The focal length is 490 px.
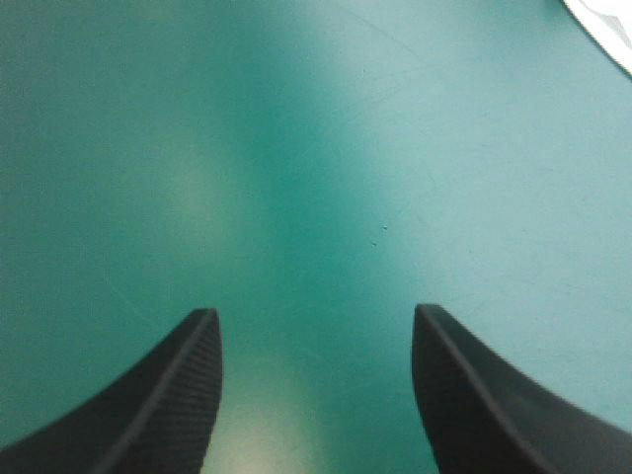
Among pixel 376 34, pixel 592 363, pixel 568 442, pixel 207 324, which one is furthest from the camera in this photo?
pixel 376 34

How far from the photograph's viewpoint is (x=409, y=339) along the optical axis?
30.7 cm

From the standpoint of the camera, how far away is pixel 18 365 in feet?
1.24

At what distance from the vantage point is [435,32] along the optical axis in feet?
1.25

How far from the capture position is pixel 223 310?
35.0cm

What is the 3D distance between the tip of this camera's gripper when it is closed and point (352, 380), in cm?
20.3

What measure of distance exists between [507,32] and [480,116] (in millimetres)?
71

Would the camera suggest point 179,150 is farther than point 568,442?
Yes

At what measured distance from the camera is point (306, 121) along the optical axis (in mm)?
385

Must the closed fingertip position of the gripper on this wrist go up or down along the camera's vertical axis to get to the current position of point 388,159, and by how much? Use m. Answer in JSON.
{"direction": "up", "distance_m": 0.070}

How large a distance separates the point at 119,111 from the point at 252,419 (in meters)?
0.29

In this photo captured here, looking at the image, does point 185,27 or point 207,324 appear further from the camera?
point 185,27

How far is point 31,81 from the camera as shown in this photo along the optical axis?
0.50 m

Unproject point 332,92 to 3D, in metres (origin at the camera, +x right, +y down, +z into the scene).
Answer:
(0.016, -0.096, 0.388)

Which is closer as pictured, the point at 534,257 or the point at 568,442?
the point at 568,442

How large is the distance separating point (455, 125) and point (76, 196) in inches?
12.56

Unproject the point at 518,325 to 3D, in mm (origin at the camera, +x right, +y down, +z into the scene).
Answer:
(123, 67, 292)

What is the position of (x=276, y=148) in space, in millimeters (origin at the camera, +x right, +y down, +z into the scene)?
(-28, -51, 385)

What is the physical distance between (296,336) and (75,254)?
0.20 meters

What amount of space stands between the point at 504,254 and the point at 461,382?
24.2 cm

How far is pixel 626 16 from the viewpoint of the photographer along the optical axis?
339mm

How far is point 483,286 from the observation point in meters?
0.30

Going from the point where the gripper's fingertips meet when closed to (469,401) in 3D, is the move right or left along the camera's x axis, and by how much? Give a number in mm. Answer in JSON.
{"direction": "right", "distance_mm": 25}

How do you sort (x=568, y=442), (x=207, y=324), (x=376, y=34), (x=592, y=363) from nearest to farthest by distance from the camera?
1. (x=568, y=442)
2. (x=207, y=324)
3. (x=592, y=363)
4. (x=376, y=34)

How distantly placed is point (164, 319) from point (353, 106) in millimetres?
214

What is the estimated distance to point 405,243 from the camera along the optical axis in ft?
1.08

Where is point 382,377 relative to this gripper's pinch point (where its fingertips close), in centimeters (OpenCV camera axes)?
(4.2, 7.1, 18.3)
